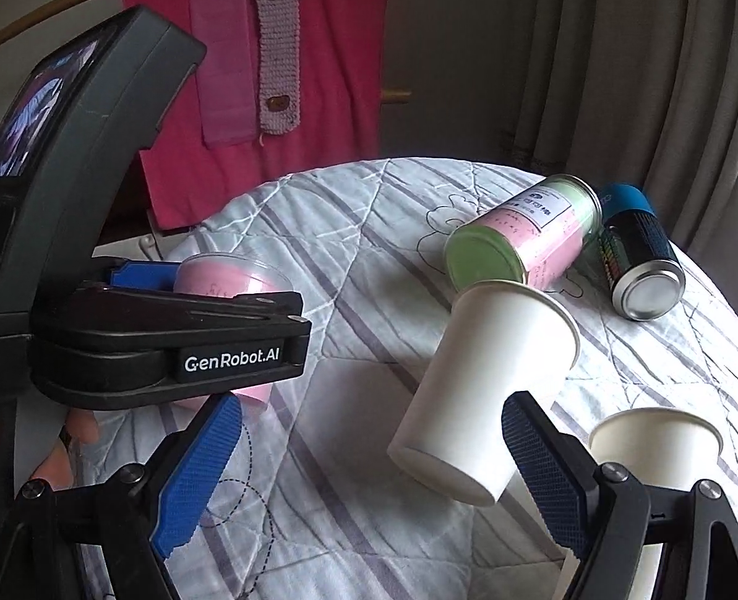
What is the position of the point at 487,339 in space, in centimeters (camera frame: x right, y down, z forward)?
(5.1, 1.7, 15.8)

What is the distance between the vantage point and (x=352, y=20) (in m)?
0.781

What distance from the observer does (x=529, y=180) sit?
0.397 m

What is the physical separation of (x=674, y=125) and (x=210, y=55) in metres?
1.083

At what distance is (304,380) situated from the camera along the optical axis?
21.1 cm

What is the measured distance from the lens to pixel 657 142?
2.019ft

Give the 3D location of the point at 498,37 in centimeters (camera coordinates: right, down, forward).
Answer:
(46.4, -93.5, 106.9)

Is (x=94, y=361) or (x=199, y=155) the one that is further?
(x=199, y=155)

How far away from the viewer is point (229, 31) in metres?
0.731

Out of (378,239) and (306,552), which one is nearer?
(306,552)

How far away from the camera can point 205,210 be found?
102.0 centimetres

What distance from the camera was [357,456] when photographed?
0.586 feet

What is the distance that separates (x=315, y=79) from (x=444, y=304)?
85.3cm

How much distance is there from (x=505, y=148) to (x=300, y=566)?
1.381 metres

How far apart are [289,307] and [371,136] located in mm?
954

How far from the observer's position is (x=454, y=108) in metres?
1.231

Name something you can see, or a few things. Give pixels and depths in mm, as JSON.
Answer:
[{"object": "tilted white paper cup", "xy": [489, 385], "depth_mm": 145}]

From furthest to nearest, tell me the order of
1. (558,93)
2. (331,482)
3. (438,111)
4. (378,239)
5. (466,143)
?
(466,143) > (438,111) > (558,93) > (378,239) > (331,482)
